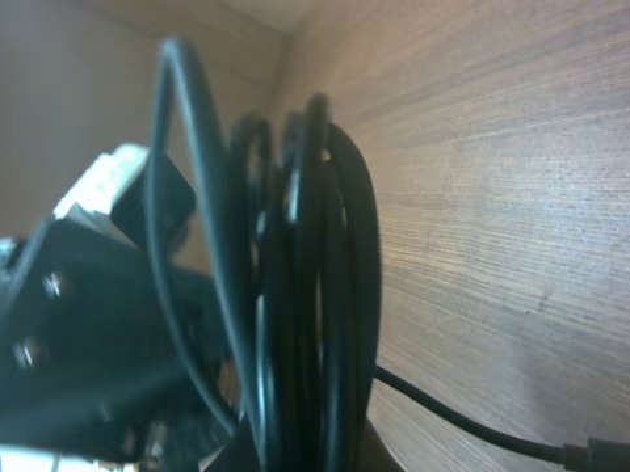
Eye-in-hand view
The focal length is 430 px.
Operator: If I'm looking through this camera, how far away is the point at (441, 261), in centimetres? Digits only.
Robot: 29.6
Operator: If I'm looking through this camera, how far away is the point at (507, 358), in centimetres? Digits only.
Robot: 23.1
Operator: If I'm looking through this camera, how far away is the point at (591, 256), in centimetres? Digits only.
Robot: 20.4
